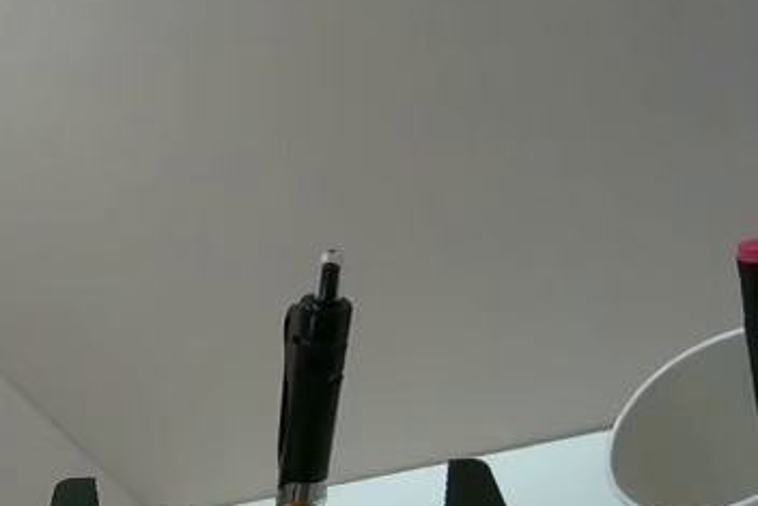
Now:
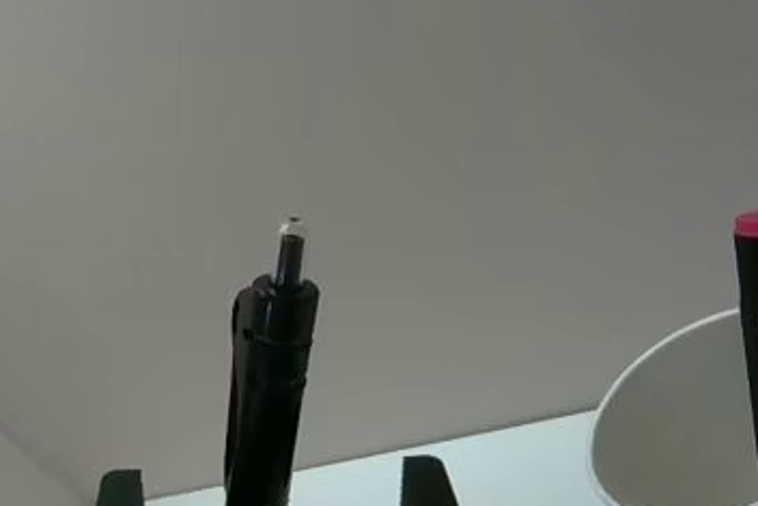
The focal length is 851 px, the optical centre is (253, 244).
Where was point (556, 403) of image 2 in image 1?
[593, 418]
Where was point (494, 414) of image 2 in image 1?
[534, 428]
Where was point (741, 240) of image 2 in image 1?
[743, 265]
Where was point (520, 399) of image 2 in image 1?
[558, 413]
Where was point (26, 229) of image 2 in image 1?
[94, 250]
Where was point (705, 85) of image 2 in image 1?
[720, 122]
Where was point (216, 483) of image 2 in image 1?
[269, 493]
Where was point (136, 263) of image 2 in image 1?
[196, 283]
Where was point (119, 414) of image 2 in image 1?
[177, 425]
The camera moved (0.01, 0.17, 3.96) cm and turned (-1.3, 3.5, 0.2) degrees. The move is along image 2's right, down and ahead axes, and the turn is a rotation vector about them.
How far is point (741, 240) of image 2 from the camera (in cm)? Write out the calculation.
Same point in image 1: (743, 265)
Lens distortion: small
Without the rotation = (743, 265) rotated by (1.3, -3.5, -0.2) degrees = (676, 244)
Shift in x = 676 − 741 = -65 px
Pixels from centre = 676 − 253 = 423 px
Depth = (focal length × move right − pixels from centre × move ahead) / shift = (851 × 0.01 − 423 × 3.96) / (-65) = (8.51 − 1675.08) / (-65) = -1666.57 / (-65) = 25.6 cm
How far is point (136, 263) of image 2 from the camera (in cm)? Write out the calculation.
Same point in image 1: (196, 283)
Lens distortion: small
Without the rotation = (196, 283) rotated by (1.3, -3.5, -0.2) degrees = (144, 264)
Shift in x = 144 − 136 = 8 px, too small to triangulate
Depth ≈ 58.3 cm
